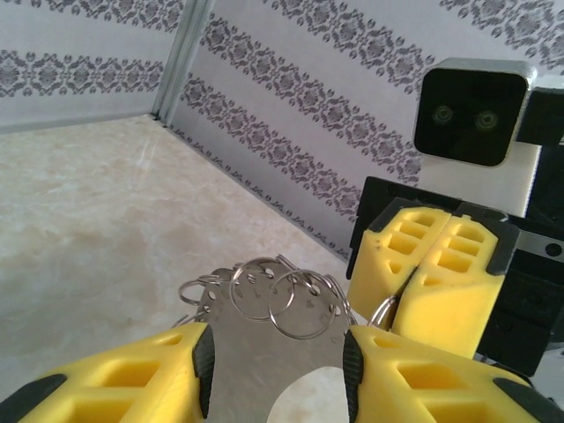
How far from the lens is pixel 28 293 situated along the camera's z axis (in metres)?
0.345

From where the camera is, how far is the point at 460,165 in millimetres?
167

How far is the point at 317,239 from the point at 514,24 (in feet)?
1.652

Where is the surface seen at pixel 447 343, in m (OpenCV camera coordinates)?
(0.057, 0.043, 0.115)

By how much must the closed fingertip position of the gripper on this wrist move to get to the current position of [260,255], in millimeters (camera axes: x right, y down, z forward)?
(-26, 32, 474)

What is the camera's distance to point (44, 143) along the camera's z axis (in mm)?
525

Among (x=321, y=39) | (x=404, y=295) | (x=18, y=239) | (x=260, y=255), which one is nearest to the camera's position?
(x=404, y=295)

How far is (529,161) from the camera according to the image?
0.152 meters

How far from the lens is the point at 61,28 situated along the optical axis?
518mm

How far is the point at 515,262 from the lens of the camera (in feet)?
0.537

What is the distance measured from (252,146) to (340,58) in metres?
0.258

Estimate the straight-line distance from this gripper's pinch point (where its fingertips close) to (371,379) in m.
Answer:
0.031

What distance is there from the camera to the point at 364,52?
0.623 metres

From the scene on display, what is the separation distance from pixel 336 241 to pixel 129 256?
458mm

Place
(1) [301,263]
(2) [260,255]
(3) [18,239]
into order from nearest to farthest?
1. (3) [18,239]
2. (2) [260,255]
3. (1) [301,263]

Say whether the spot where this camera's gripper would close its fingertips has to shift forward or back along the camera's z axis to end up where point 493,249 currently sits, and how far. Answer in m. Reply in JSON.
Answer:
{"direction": "forward", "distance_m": 0.033}

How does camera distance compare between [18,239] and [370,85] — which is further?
[370,85]

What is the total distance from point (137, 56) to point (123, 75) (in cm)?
4.6

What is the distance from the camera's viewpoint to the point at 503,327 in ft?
0.526

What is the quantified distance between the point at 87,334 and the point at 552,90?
0.399 metres

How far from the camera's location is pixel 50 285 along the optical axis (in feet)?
1.185

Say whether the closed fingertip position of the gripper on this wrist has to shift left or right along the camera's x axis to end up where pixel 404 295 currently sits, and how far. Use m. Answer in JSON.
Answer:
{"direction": "right", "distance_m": 0.040}

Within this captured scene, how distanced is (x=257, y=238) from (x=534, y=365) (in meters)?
0.473

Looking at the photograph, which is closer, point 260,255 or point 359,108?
point 260,255

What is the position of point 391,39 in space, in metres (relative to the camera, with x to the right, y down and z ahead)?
(0.201, -0.305, 0.598)

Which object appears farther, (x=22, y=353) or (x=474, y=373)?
(x=22, y=353)

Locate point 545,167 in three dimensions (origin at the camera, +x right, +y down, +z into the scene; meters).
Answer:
(0.159, -0.028, 0.203)
